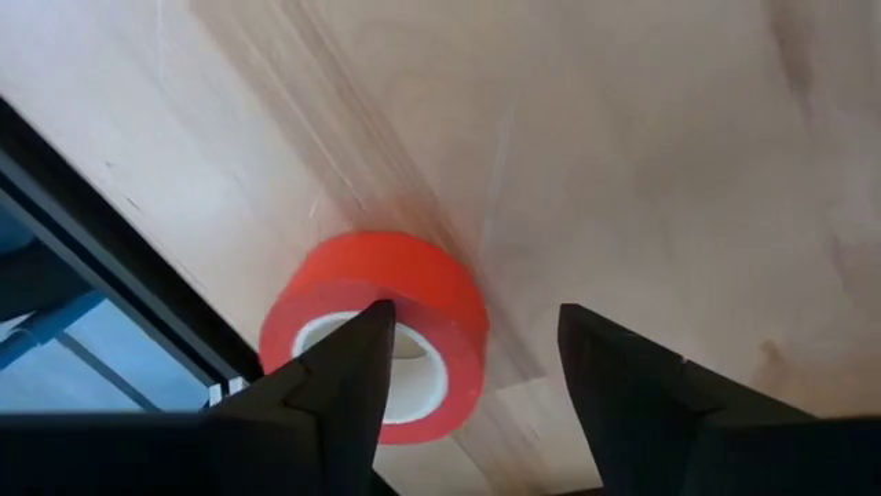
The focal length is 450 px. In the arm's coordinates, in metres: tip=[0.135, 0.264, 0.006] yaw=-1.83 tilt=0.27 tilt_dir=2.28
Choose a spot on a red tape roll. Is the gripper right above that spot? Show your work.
Red tape roll: pixel (365, 267)
Going straight down, the gripper lands at: (482, 323)
Gap right in the image ≈ -0.028 m
Gap up in the image ≈ 0.014 m
Image right, in the arm's axes = (cos(yaw), sin(yaw)) = (cos(-1.83), sin(-1.83)) = (-0.256, -0.967)
Image up, in the arm's axes = (-sin(yaw), cos(yaw)) = (0.967, -0.256)
Move = gap right × image right + gap up × image up = -0.028 × (-0.256, -0.967) + 0.014 × (0.967, -0.256) = (0.021, 0.023) m
Target = tip + move = (0.135, 0.264) + (0.021, 0.023) = (0.156, 0.287) m
Distance to move = √(0.021² + 0.023²) = 0.031 m
Lined up (within 0.02 m)? 0.031 ≥ 0.02, so no
